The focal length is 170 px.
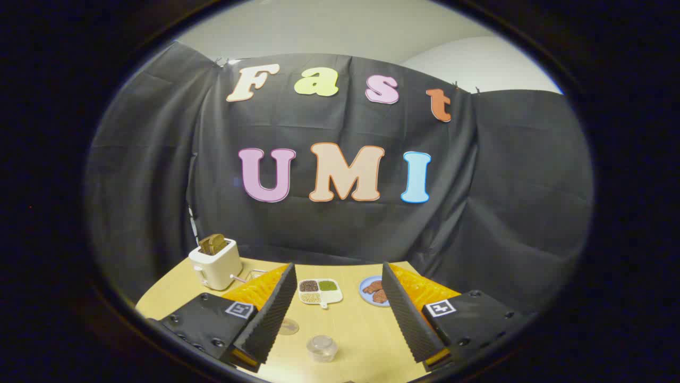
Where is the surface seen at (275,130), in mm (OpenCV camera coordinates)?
(-358, -408, 790)

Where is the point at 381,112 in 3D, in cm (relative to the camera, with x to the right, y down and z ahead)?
(19.9, -53.3, 82.1)

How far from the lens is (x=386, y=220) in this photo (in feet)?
2.94

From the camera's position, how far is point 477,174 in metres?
0.82

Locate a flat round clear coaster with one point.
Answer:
(288, 326)

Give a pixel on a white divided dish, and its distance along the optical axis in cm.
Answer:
(320,292), 55.7 cm

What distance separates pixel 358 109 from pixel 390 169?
40.7 centimetres

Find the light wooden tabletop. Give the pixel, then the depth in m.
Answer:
(356, 324), 0.402 m

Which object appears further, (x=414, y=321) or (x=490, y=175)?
(x=490, y=175)

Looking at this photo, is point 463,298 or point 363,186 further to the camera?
point 363,186

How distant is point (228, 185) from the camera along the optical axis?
0.83m

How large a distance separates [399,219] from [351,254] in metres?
0.34

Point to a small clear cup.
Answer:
(322, 348)

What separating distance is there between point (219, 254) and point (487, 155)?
1.44 meters

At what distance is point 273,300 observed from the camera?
0.268 ft

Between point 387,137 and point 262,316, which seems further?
point 387,137

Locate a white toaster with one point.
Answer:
[215, 263]

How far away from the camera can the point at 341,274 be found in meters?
0.71

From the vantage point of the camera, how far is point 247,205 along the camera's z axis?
853mm

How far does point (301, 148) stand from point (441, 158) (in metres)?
0.77

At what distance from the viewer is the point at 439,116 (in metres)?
0.84

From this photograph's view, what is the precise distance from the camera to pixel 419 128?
84.7cm

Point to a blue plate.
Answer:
[369,291]
